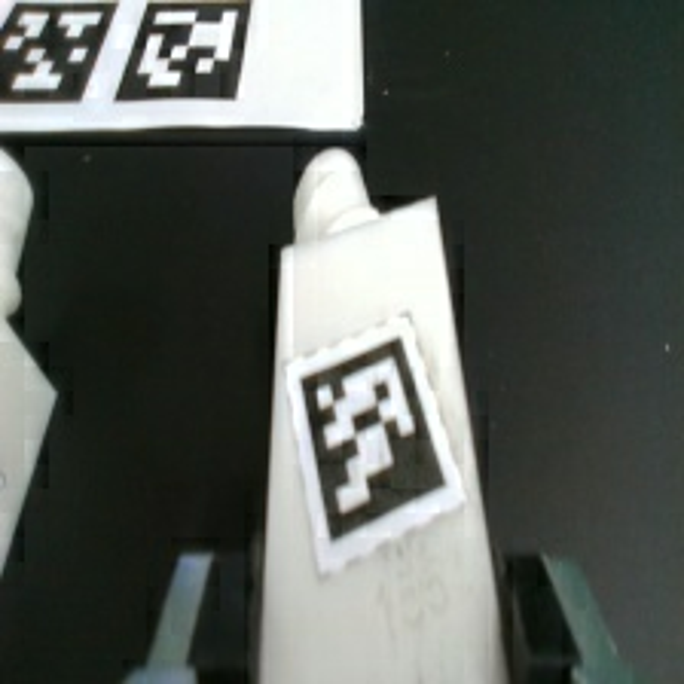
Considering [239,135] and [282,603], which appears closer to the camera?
[282,603]

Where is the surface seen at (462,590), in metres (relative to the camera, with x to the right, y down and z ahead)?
(0.015, 0.018, 0.062)

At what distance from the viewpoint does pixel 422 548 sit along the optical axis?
6.3 cm

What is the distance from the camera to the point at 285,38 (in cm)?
21.0

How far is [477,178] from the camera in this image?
17.1 cm

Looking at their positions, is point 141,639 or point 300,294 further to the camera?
point 141,639

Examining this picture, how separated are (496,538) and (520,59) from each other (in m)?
0.133

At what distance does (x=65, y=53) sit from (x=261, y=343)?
0.435 feet

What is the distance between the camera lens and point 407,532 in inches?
2.50

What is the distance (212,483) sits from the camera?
122mm

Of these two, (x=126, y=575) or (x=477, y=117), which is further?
(x=477, y=117)

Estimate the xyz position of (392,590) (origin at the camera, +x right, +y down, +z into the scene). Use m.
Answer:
(0.006, 0.018, 0.061)

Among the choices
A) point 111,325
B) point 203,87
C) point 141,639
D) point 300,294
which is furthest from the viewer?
point 203,87

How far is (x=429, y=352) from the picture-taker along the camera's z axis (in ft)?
0.248

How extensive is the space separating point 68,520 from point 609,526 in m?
0.131

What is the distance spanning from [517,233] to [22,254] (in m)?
0.160

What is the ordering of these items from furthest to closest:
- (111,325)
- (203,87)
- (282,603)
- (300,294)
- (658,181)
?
1. (203,87)
2. (658,181)
3. (111,325)
4. (300,294)
5. (282,603)

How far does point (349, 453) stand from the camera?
0.069 metres

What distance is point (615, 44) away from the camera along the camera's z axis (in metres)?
0.209

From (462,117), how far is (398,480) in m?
0.138

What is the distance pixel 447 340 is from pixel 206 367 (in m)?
0.082

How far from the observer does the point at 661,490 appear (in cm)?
12.1

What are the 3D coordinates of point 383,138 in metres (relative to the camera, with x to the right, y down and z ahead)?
(0.014, -0.042, 0.180)
